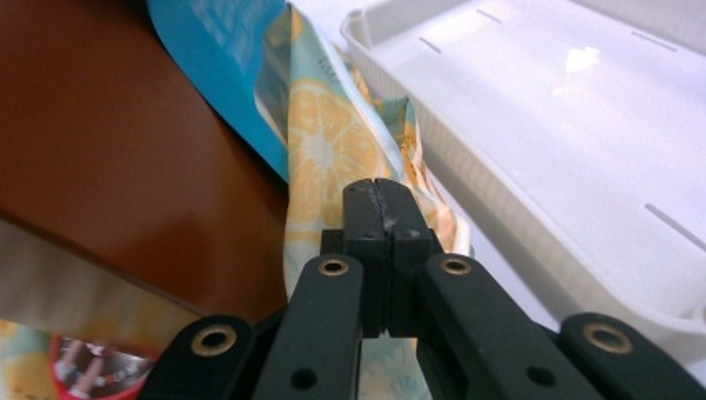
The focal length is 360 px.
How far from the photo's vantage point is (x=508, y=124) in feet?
0.827

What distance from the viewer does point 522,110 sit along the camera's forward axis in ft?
0.842

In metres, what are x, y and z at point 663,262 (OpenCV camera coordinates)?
(0.153, 0.031, 0.176)

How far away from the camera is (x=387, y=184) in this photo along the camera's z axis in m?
0.109

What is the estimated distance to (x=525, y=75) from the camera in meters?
0.277

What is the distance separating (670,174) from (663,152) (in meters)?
0.017

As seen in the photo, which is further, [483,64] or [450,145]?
[483,64]

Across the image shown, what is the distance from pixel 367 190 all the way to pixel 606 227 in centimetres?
16.2

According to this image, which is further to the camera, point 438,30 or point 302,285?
point 438,30

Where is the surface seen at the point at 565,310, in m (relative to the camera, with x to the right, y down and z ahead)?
(0.104, 0.054, 0.175)

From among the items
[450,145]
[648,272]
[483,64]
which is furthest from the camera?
[483,64]

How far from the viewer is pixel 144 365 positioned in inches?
5.04

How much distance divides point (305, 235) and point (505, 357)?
0.210 feet

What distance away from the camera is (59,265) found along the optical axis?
0.235 feet

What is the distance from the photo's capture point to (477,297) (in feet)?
0.207

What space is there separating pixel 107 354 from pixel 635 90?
331mm

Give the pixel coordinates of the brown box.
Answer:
(107, 142)

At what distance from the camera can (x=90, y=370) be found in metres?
0.131
